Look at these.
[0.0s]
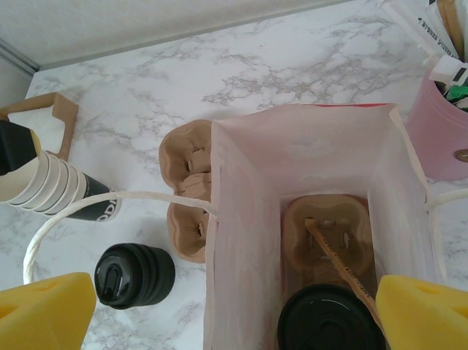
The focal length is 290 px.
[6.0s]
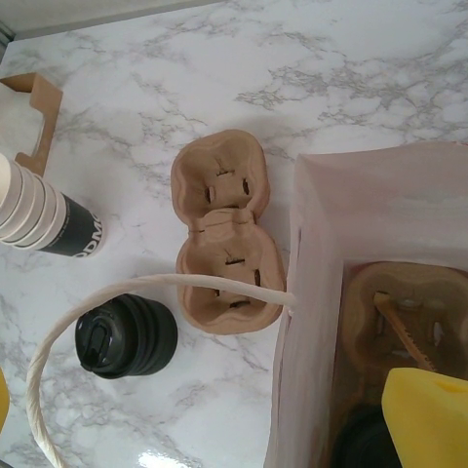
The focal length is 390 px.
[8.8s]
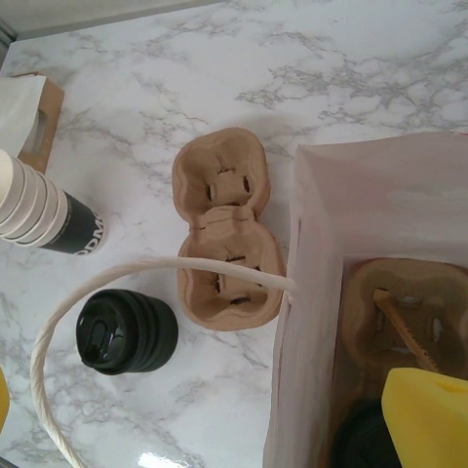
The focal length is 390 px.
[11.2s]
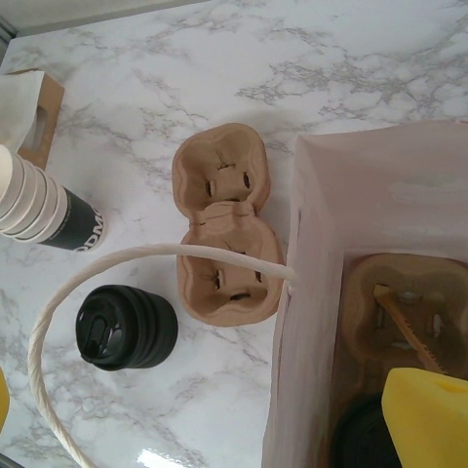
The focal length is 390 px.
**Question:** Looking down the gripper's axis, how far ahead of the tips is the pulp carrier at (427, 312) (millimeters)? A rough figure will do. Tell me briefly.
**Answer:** That'd be 219 mm.

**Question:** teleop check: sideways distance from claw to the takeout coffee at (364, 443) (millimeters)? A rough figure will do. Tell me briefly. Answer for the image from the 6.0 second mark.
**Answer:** Best guess: 102 mm to the right.

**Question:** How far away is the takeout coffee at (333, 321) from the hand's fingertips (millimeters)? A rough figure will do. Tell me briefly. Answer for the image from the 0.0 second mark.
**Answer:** My estimate: 190 mm.

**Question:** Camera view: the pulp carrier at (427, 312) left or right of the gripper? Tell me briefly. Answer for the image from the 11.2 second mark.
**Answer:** For the pulp carrier at (427, 312), it's right.

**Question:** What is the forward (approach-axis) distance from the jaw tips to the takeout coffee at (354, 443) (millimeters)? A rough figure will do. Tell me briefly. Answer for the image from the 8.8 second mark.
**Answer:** 90 mm more.

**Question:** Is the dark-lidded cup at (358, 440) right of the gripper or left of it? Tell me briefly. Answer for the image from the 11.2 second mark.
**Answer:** Easy: right.

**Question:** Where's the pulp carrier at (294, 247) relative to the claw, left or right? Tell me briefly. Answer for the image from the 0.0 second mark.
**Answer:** Right for the pulp carrier at (294, 247).

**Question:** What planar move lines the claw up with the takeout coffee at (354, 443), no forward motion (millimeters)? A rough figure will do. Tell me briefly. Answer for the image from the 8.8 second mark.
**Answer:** It needs 97 mm to the right and 141 mm down.

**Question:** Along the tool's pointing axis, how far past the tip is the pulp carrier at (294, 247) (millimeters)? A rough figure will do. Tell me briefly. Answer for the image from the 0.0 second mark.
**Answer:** Roughly 224 mm.

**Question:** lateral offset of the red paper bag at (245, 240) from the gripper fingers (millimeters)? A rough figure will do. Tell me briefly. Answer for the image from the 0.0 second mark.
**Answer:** Should be 7 mm to the right.

